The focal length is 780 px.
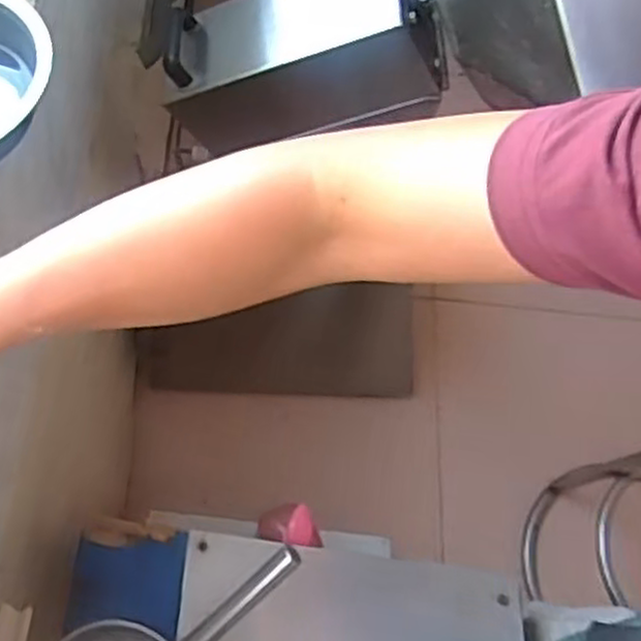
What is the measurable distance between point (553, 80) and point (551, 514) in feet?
3.249

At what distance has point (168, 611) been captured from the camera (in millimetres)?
876

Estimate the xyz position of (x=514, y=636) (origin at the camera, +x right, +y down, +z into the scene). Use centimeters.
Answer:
(20.2, 33.6, 95.6)

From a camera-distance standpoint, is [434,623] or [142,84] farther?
[142,84]

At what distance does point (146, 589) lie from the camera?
885 mm

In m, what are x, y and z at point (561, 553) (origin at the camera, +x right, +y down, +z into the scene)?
(0.394, 0.381, 1.473)

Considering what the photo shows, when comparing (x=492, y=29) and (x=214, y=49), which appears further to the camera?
(x=214, y=49)

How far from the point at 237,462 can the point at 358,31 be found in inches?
32.16

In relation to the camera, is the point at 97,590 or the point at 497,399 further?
the point at 497,399

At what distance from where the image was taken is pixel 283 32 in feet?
3.048

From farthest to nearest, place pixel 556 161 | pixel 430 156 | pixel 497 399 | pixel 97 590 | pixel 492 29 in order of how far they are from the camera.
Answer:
pixel 497 399 → pixel 97 590 → pixel 492 29 → pixel 430 156 → pixel 556 161

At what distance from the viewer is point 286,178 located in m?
0.366

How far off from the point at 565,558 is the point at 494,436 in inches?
8.73

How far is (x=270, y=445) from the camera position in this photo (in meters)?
1.456

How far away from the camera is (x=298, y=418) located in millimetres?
1468

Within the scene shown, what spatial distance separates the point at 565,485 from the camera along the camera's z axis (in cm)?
147.1

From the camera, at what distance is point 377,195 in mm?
365

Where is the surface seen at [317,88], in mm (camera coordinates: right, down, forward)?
(-4, -269, 877)

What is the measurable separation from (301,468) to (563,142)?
1212 mm

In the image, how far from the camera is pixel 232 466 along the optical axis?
1437mm

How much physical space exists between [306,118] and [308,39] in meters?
0.107

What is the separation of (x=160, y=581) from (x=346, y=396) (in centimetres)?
64.3

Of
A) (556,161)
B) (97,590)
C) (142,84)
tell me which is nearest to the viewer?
(556,161)
